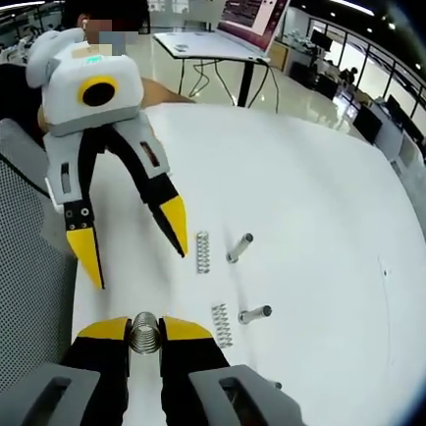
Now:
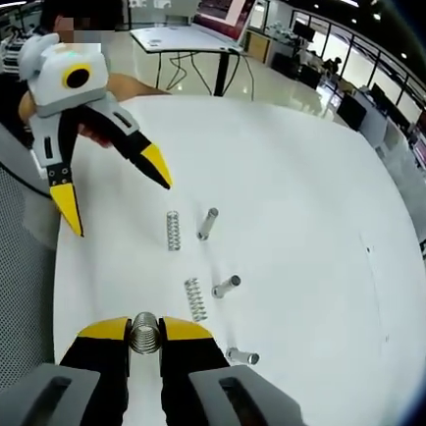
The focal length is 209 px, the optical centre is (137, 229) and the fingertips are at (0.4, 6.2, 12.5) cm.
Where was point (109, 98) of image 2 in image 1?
[142, 119]
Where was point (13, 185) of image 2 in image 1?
[31, 194]
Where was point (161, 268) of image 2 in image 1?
[188, 291]
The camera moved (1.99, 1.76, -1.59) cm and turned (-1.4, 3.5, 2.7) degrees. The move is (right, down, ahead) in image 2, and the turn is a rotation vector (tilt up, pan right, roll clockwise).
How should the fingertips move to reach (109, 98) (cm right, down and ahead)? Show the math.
Match in image 1: (142, 119)
Lens distortion: too large to triangulate
Depth ≈ 20.0 cm
Right of the camera ≈ -3.2 cm
Down from the camera ≈ -14.7 cm
From the fingertips = (right, down, depth) − fingertips = (-3.2, -14.7, 20.0) − (0.4, 6.2, 12.5) = (-3.6, -20.9, 7.5) cm
If I closed now, would that point be between the fingertips? no
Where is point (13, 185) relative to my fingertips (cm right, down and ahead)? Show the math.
Match in image 1: (31, 194)
Lens distortion: too large to triangulate
Depth ≈ 24.5 cm
Right of the camera ≈ -17.1 cm
Down from the camera ≈ -6.1 cm
From the fingertips = (right, down, depth) − fingertips = (-17.1, -6.1, 24.5) − (0.4, 6.2, 12.5) = (-17.5, -12.3, 12.0) cm
If I closed now, would that point be between the fingertips? no
